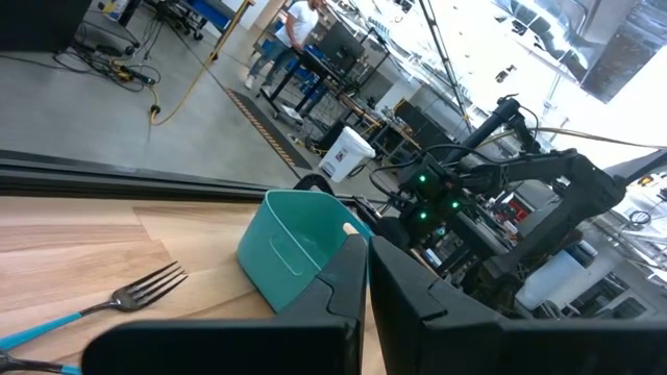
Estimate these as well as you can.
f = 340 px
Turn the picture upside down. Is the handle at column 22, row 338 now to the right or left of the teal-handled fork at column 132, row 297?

Right

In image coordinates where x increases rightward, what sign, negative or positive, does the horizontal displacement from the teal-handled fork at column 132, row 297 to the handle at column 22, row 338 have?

Negative

